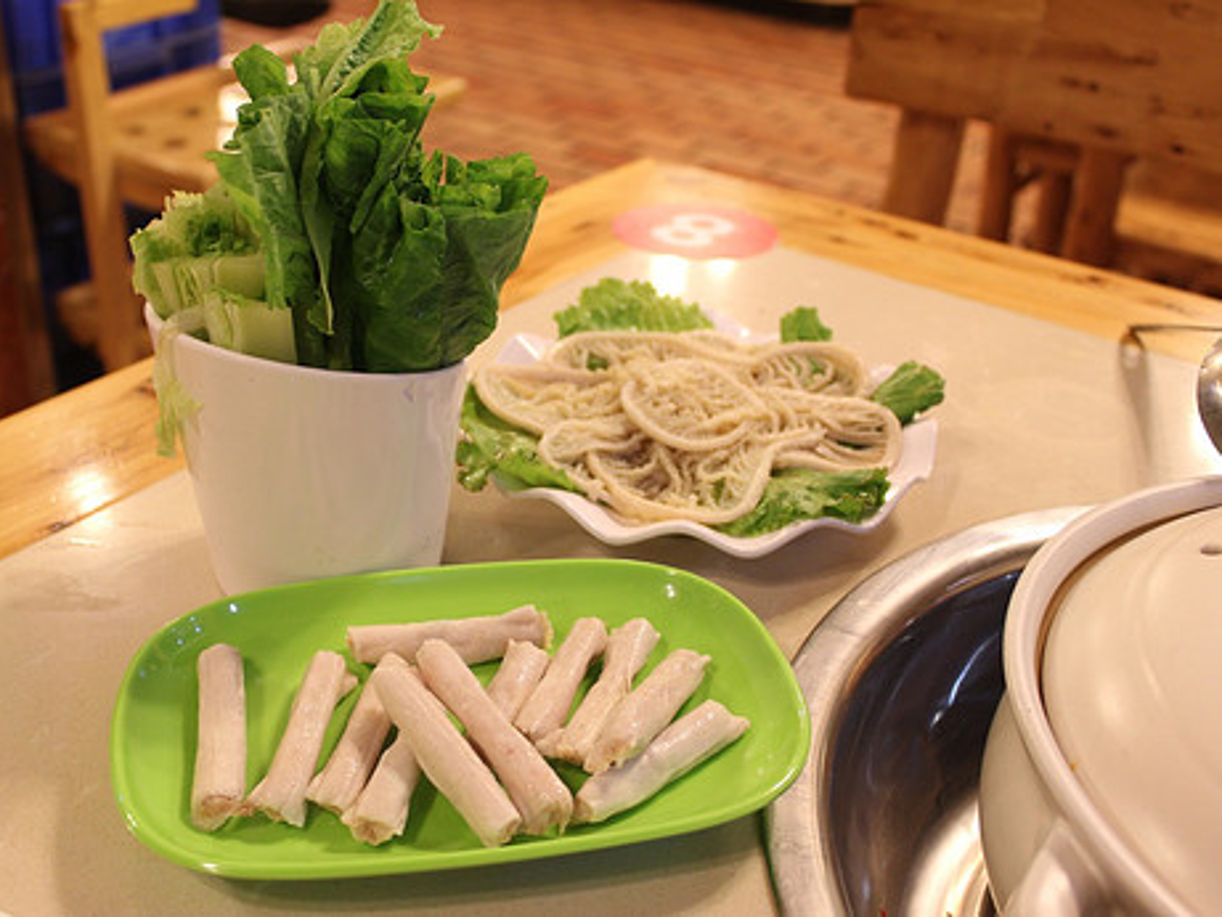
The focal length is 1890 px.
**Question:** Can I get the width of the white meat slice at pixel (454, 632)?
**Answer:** 16 millimeters

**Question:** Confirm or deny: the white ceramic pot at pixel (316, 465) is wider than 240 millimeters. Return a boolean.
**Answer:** false

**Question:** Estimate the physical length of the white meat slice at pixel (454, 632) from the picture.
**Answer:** 78 millimeters

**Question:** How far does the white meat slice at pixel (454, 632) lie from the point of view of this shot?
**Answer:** 723 millimeters

